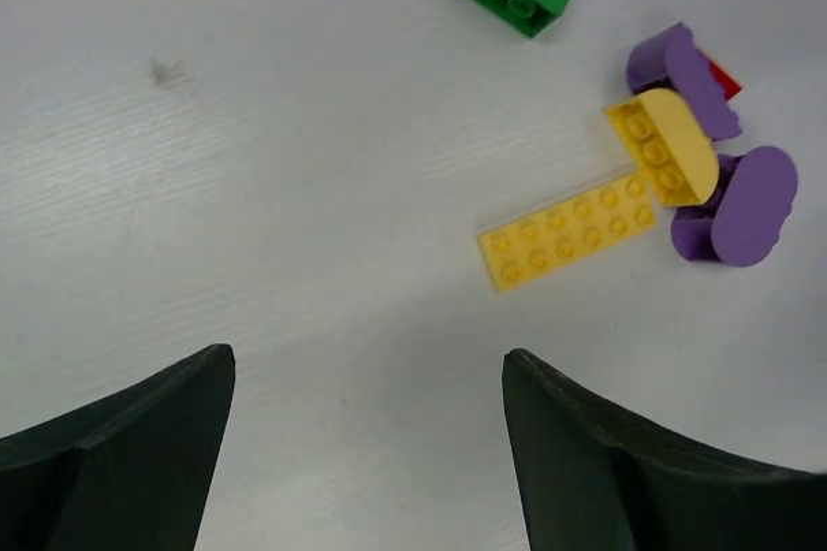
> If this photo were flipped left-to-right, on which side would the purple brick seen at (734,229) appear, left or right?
left
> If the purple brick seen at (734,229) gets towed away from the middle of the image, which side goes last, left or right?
left
